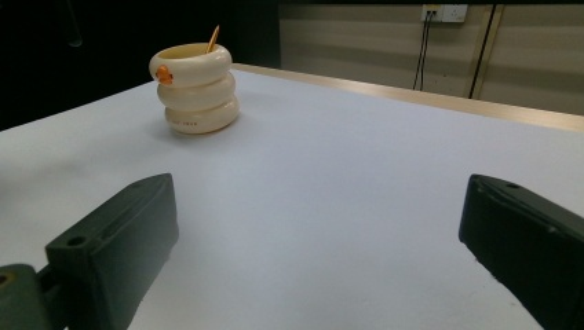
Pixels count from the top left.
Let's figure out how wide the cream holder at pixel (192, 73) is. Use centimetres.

About 9.4 centimetres.

